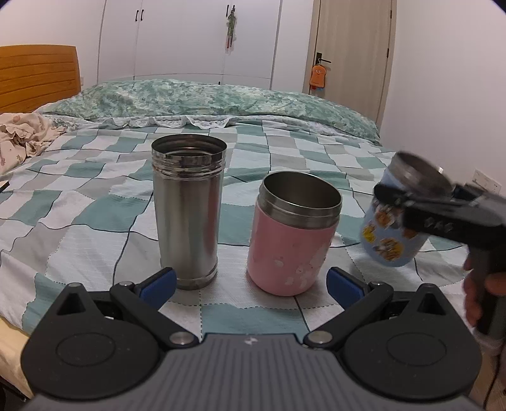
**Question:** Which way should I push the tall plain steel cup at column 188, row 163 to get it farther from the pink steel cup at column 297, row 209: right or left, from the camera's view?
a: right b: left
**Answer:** b

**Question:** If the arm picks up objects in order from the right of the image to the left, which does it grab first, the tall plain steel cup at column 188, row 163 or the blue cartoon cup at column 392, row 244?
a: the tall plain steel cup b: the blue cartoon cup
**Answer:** b

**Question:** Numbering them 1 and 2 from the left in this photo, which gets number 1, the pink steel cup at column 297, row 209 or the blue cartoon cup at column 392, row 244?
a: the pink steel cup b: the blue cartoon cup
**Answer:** a

